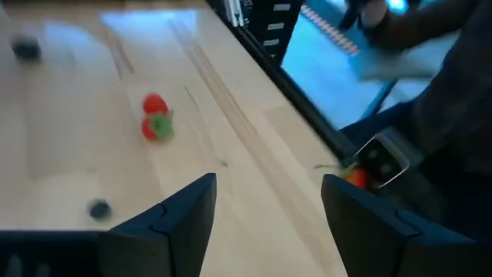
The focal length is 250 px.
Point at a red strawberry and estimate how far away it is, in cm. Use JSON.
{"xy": [154, 103], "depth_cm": 25.8}
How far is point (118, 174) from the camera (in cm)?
22.6
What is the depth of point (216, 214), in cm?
22.0
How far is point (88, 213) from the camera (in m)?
0.20
